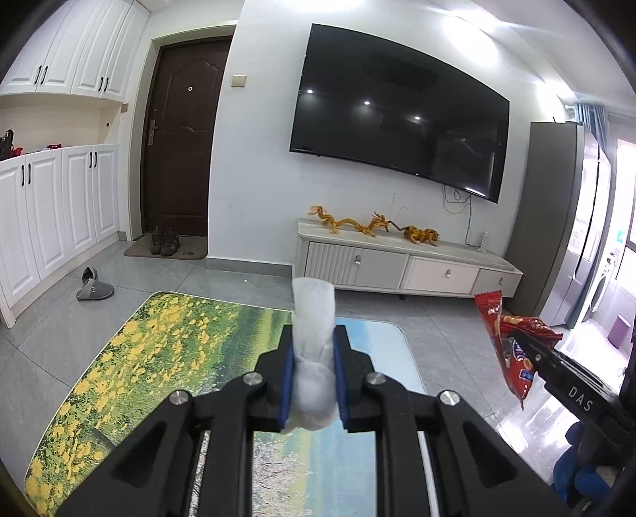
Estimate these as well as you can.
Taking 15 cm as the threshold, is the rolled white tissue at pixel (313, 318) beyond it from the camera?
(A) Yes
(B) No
B
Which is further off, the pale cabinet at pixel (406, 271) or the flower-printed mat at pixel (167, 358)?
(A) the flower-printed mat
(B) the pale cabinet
B
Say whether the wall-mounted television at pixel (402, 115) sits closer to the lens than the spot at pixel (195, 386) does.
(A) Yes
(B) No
B
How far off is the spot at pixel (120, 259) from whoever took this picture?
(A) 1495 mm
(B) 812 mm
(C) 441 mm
A
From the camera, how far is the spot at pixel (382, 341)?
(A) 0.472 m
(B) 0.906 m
A
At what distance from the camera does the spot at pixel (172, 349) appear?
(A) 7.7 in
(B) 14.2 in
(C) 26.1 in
B
